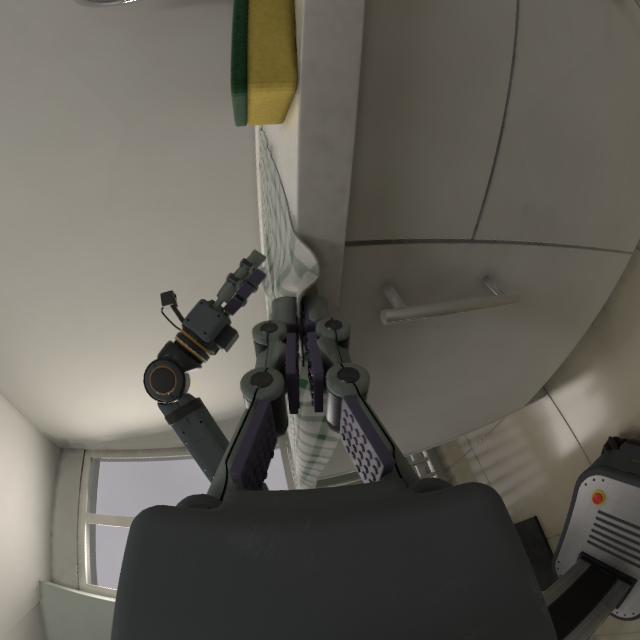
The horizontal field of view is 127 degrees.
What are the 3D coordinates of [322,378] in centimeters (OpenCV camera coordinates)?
(0.1, 2.0, 10.0)

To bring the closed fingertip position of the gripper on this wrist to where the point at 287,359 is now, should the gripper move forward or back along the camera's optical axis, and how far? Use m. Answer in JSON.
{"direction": "back", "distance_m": 0.036}

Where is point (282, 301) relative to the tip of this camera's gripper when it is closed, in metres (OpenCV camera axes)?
(-0.009, -0.015, 0.000)

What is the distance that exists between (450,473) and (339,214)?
5.907 feet

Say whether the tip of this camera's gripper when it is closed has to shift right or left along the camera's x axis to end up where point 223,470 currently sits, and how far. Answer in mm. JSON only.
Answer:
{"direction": "left", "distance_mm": 17}

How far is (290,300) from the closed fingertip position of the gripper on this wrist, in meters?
0.016

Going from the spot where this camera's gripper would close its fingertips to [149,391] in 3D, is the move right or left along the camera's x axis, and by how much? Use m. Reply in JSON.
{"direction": "left", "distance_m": 0.234}

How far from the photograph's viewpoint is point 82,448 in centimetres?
137.8

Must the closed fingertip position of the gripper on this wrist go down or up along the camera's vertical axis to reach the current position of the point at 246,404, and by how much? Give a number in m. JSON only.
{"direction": "down", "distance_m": 0.023}

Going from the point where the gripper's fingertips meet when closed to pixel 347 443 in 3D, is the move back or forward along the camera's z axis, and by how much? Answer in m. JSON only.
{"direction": "back", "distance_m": 0.051}

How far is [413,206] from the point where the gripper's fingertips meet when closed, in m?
0.143

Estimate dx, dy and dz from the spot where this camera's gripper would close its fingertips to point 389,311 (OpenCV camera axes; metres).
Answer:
(0.064, -0.012, 0.085)

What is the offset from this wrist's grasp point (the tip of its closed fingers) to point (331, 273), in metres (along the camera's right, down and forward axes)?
(0.017, -0.036, 0.045)

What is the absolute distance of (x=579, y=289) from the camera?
37.2cm

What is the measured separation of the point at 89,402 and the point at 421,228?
160.3cm

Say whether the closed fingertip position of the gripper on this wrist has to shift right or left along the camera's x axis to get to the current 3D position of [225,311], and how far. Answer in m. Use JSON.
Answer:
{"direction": "left", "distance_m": 0.149}

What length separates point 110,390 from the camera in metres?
1.072

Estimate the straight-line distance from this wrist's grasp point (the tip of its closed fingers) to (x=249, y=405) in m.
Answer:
0.060

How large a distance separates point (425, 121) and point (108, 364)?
129.4cm

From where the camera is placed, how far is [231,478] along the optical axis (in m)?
0.065
